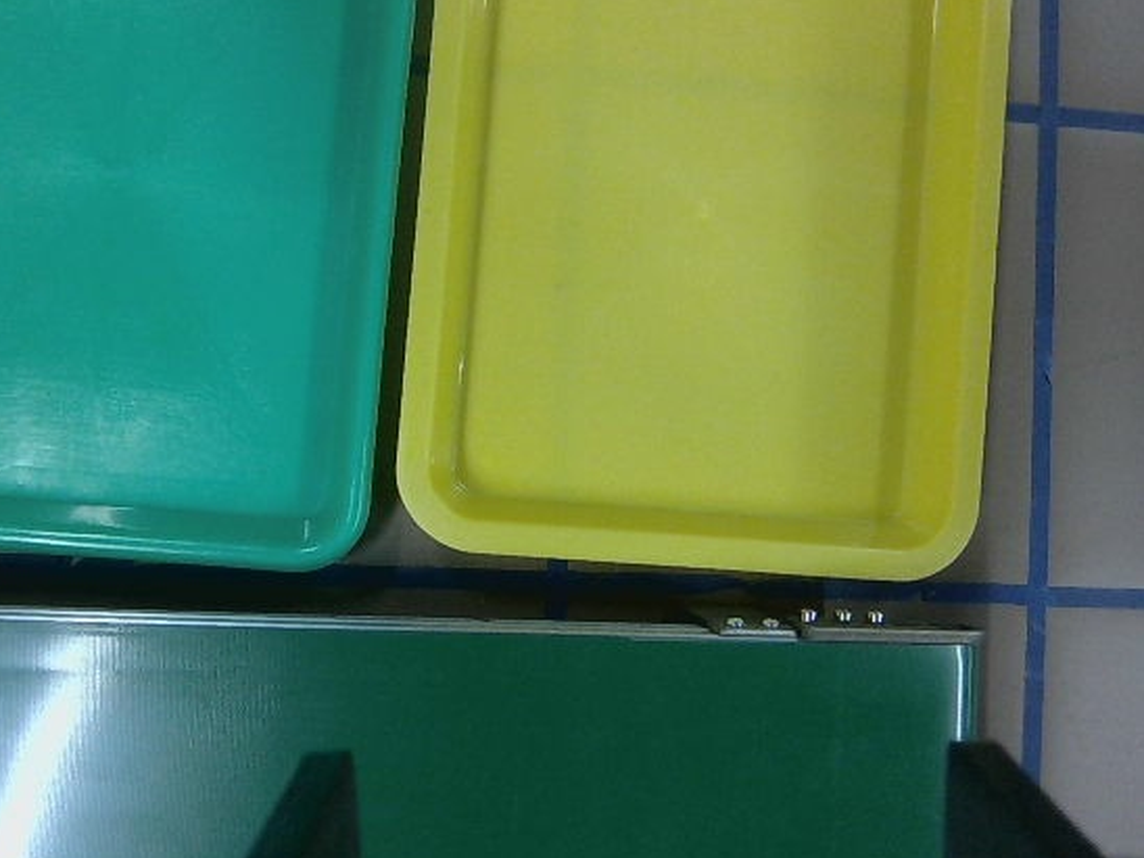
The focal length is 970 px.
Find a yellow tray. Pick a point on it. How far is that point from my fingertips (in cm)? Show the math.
Where the fingertips would meet: pixel (643, 767), depth ≈ 16.0 cm
Yellow tray: pixel (704, 232), depth ≈ 46.0 cm
Ahead = object depth − fingertip depth = 46.0 − 16.0 = 30.0 cm
Right of the fingertips ≈ 5.1 cm
Down from the fingertips ≈ -14.5 cm
Distance = √(ahead² + right² + down²) = √(30.0² + 5.1² + (-14.5)²) = 33.7 cm
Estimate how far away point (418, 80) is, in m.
0.446
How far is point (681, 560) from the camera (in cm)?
42.8
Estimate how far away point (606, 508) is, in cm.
45.0
